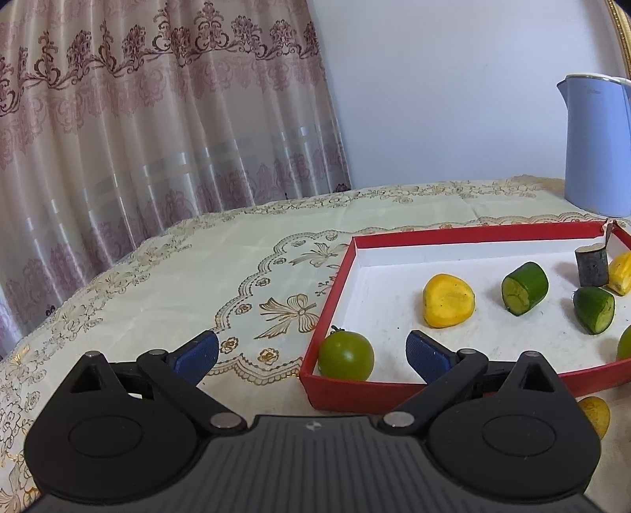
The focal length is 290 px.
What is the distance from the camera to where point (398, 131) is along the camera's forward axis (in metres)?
1.119

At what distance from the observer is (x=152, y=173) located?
0.788m

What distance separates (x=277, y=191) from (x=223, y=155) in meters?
0.249

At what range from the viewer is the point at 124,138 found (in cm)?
70.3

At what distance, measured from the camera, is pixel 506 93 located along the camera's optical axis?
2.578ft

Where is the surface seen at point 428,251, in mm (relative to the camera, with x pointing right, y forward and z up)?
(118, 286, 11)

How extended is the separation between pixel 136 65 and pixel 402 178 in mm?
1127

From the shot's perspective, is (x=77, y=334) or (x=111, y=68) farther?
(x=111, y=68)

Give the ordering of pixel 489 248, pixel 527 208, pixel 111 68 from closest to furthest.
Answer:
pixel 489 248, pixel 527 208, pixel 111 68

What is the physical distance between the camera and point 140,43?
2.012 ft

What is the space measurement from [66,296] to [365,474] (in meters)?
0.898

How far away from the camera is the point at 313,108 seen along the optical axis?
1.197 meters

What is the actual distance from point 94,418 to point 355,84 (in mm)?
1355

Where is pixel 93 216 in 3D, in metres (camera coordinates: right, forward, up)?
(-0.601, 0.635, 0.124)

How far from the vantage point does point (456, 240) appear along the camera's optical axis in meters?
0.275

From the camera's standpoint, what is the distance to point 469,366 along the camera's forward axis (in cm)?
8.2

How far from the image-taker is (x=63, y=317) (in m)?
0.352

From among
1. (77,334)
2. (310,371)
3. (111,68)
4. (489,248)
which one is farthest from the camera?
(111,68)

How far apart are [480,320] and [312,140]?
1.187 meters

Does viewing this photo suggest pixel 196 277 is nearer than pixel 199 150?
Yes

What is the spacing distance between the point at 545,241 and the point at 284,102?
1123 mm

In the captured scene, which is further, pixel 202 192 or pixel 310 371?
pixel 202 192

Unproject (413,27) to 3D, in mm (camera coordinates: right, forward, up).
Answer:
(393, 842, 926)
